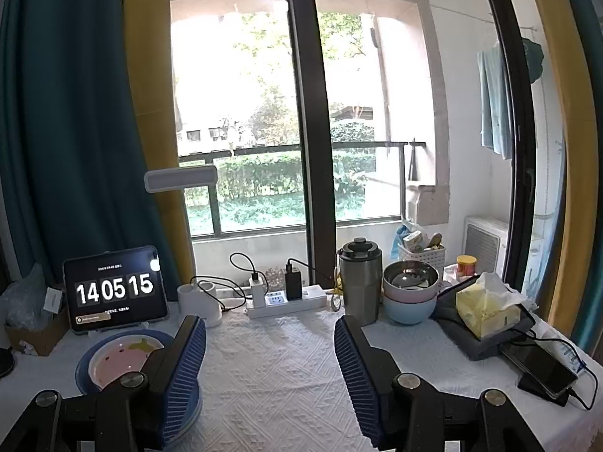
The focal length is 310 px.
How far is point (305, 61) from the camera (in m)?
0.702
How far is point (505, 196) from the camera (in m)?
2.036
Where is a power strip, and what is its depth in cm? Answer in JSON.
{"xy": [313, 298], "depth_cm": 69.9}
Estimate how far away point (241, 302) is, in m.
0.755
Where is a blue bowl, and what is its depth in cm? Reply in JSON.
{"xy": [404, 314], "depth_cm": 54.7}
